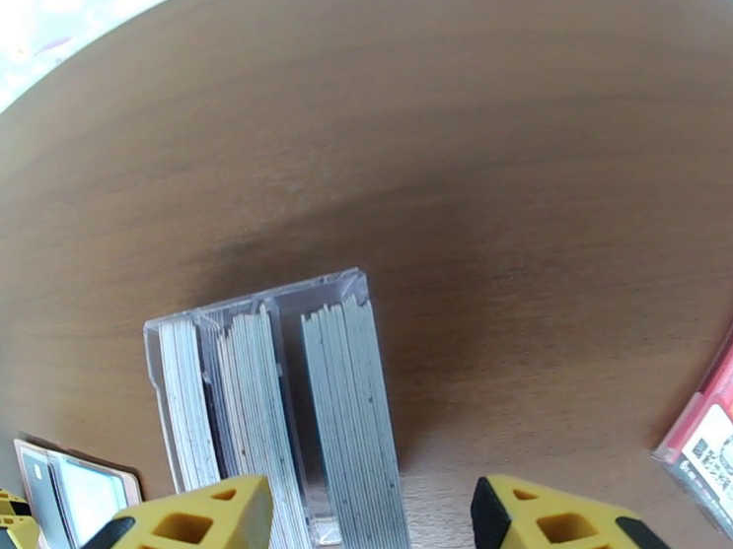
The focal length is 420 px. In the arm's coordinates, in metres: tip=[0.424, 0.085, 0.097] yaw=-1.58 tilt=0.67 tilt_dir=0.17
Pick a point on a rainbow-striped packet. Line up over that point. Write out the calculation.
Rainbow-striped packet: pixel (719, 444)
Where the gripper would land: (402, 473)
Error right in the picture ≈ 0.149 m
Error up in the picture ≈ -0.026 m (measured in the arm's xy plane; from this camera angle, the point appears above the landing spot)
Picture right, in the arm's axes = (cos(yaw), sin(yaw)) = (cos(-1.58), sin(-1.58)) = (-0.009, -1.000)
Picture up, in the arm's axes = (-sin(yaw), cos(yaw)) = (1.000, -0.009)
Move = error right × picture right + error up × picture up = 0.149 × (-0.009, -1.000) + (-0.026) × (1.000, -0.009) = (-0.027, -0.149) m
New position = tip + move = (0.424, 0.085) + (-0.027, -0.149) = (0.397, -0.064) m
Distance to move = √((-0.027)² + (-0.149)²) = 0.151 m
Lined up before the move (within 0.02 m)? 0.151 ≥ 0.02, so no
